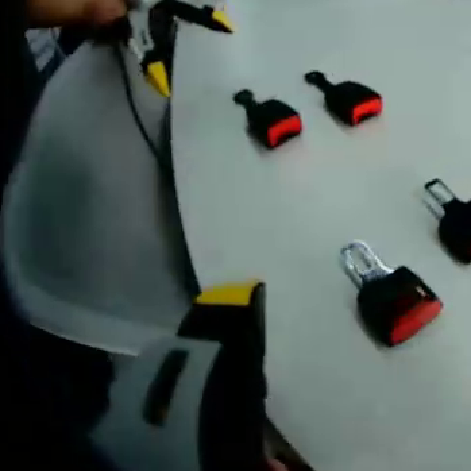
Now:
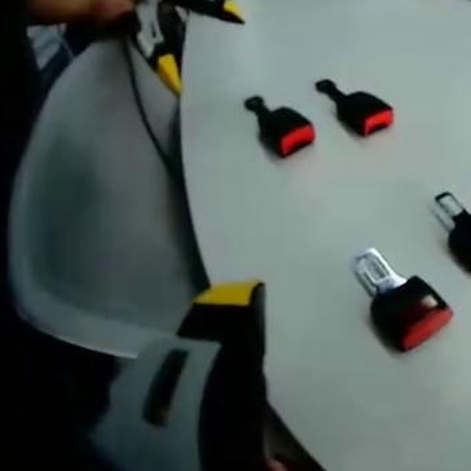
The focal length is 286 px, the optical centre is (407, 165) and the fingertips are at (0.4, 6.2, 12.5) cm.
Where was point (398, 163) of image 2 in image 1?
[387, 152]
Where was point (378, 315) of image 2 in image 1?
[365, 307]
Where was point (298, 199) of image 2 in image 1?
[285, 190]
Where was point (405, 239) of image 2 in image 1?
[393, 228]
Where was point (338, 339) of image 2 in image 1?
[325, 333]
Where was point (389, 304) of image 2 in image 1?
[376, 296]
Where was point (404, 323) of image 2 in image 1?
[391, 316]
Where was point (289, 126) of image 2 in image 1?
[277, 117]
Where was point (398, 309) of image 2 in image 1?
[386, 301]
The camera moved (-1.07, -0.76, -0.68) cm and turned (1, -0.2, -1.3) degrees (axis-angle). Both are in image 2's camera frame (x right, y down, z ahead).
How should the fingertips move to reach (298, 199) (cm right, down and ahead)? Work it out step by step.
In image 1: (285, 190)
Lens distortion: too large to triangulate
Depth by eye ≈ 27.9 cm
Right of the camera ≈ -11.2 cm
Down from the camera ≈ 3.5 cm
From the fingertips = (right, down, depth) - fingertips = (-11.2, 3.5, 27.9) - (0.4, 6.2, 12.5) = (-11.6, -2.7, 15.4) cm
If I closed now, would that point be between the fingertips? no
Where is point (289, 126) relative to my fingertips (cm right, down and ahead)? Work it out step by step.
In image 1: (277, 117)
Lens distortion: too large to triangulate
Depth by eye ≈ 30.7 cm
Right of the camera ≈ -13.6 cm
Down from the camera ≈ -4.5 cm
From the fingertips = (right, down, depth) - fingertips = (-13.6, -4.5, 30.7) - (0.4, 6.2, 12.5) = (-14.0, -10.7, 18.2) cm
If I closed now, would that point be between the fingertips? no
